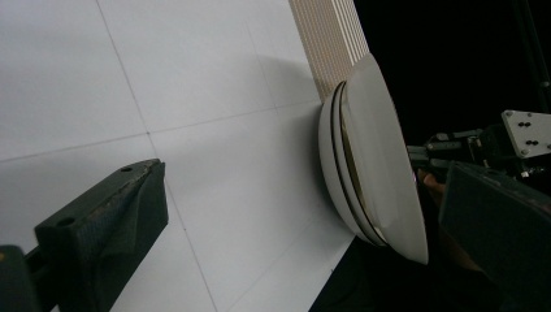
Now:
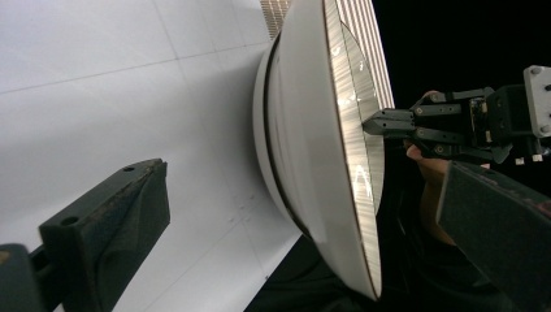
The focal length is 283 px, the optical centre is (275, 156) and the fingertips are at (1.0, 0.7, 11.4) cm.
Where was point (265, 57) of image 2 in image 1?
[328, 105]
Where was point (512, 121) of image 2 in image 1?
[500, 149]
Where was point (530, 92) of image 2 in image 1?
[509, 128]
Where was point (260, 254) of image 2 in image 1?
[327, 249]
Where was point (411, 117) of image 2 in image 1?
[425, 151]
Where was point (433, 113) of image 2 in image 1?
[441, 148]
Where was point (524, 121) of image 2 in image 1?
[509, 148]
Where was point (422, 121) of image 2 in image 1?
[433, 154]
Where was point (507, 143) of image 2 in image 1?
[501, 168]
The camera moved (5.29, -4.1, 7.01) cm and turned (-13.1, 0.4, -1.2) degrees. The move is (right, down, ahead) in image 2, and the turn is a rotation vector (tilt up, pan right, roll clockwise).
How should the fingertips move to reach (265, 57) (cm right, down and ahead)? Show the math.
Match in image 1: (328, 105)
Lens distortion: small
With the camera's turn undone = (328, 105) rotated by (13.1, -0.4, 1.2) degrees = (331, 35)
Parallax in x = 331 − 265 = 66 px
Pixels from centre = 331 − 275 = 56 px
Depth = (focal length × move right − pixels from centre × move ahead) ÷ parallax = (283 × 5.29 − 56 × 7.01) ÷ 66 = (1497.07 − 392.56) ÷ 66 = 1104.51 ÷ 66 = 16.7 cm
Right of the camera = (x − centre x) × depth ÷ focal length = (265 − 275) × 16.7 ÷ 283 = -0.6 cm
Down from the camera = (y − centre y) × depth ÷ focal length = (57 − 156) × 16.7 ÷ 283 = -5.8 cm
Offset = (right, down, depth) − fingertips = (-0.6, -5.8, 16.7) − (1.0, 0.7, 11.4) = (-1.6, -6.5, 5.3) cm
Between the fingers? no
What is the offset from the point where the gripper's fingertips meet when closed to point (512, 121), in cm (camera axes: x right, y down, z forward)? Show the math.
Match in image 1: (500, 149)
Lens distortion: small
With the camera's turn undone = (500, 149) rotated by (13.1, -0.4, 1.2) degrees = (504, 88)
Parallax in y = 88 − 121 = -33 px
Pixels from centre = 88 − 156 = -68 px
Depth = (focal length × move down − pixels from centre × move ahead) ÷ parallax = (283 × (-4.1) − (-68) × 7.01) ÷ (-33) = (-1160.3 − (-476.68)) ÷ (-33) = -683.62 ÷ (-33) = 20.7 cm
Right of the camera ≈ 17.5 cm
Down from the camera ≈ -2.6 cm
Offset = (right, down, depth) − fingertips = (17.5, -2.6, 20.7) − (1.0, 0.7, 11.4) = (16.5, -3.3, 9.3) cm
Between the fingers? no
